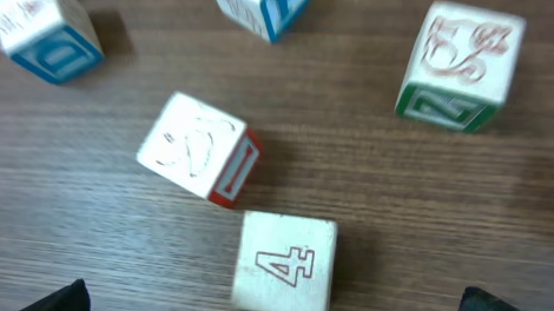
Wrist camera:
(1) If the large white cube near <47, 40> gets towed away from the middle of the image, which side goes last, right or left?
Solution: right
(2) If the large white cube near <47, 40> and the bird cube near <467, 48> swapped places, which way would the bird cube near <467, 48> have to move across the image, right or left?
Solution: left
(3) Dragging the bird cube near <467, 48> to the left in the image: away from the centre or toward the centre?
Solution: toward the centre
